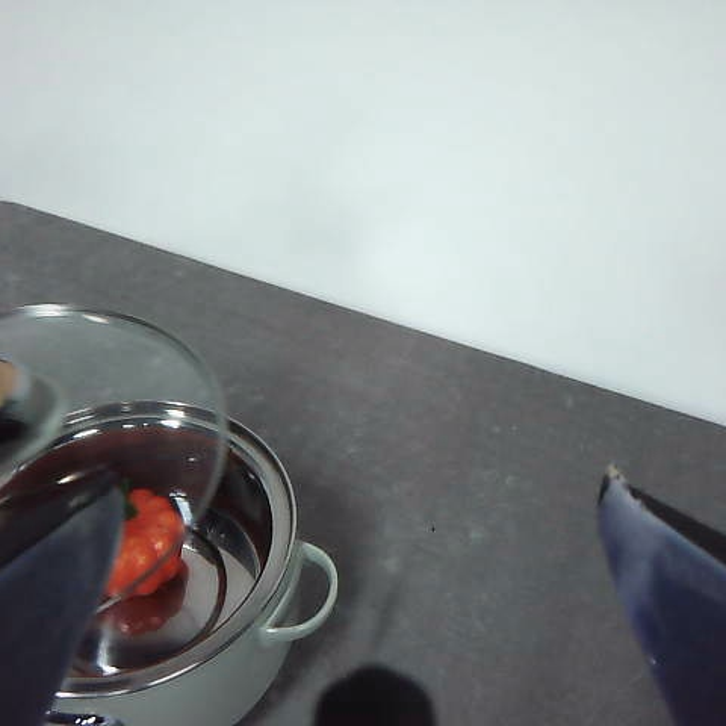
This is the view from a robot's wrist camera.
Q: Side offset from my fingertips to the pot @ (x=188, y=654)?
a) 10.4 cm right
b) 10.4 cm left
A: b
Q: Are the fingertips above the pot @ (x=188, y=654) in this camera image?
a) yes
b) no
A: a
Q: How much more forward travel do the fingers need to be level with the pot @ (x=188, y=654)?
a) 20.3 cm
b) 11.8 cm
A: a
